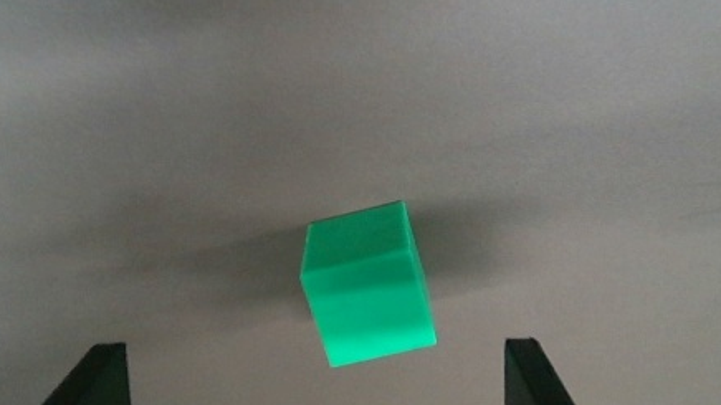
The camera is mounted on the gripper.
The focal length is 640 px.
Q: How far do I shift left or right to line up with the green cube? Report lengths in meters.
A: 0.013m right
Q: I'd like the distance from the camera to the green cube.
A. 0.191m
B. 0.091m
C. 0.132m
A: A
